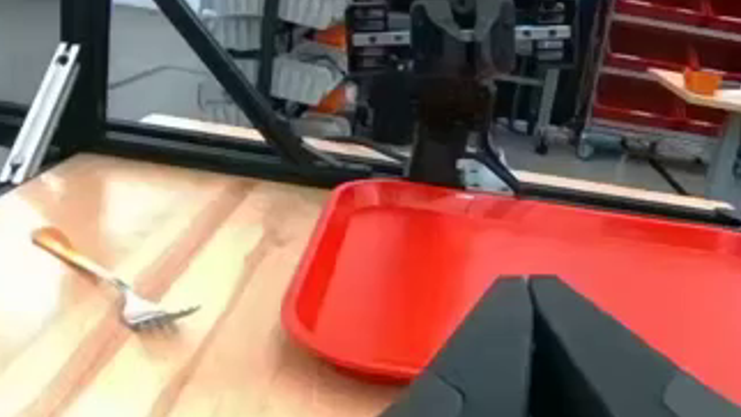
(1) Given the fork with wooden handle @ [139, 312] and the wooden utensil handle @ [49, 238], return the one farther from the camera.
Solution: the wooden utensil handle
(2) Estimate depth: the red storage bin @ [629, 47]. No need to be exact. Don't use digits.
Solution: four hundred fifteen centimetres
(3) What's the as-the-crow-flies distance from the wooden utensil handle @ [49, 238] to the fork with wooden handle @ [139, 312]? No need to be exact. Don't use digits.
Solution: fourteen centimetres
